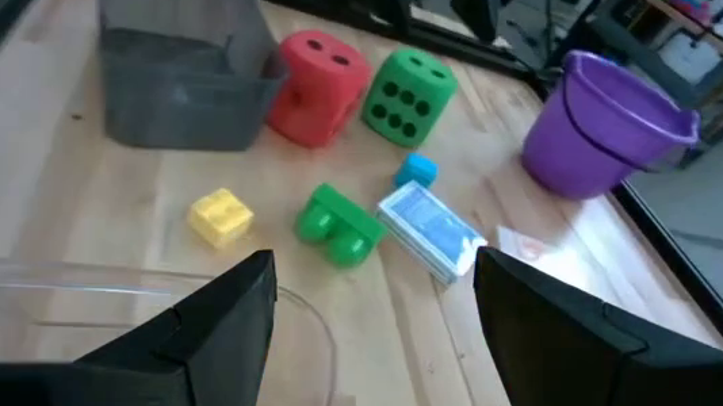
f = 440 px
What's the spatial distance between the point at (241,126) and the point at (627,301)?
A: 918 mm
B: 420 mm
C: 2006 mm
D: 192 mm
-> B
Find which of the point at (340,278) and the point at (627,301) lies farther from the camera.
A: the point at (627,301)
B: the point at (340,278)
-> A
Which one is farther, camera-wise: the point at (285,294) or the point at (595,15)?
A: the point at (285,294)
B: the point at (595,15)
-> B
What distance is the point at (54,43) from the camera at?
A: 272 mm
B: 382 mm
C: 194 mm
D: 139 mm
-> B
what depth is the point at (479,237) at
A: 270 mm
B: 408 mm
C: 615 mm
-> B
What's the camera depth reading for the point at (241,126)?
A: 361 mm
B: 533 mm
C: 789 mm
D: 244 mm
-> A
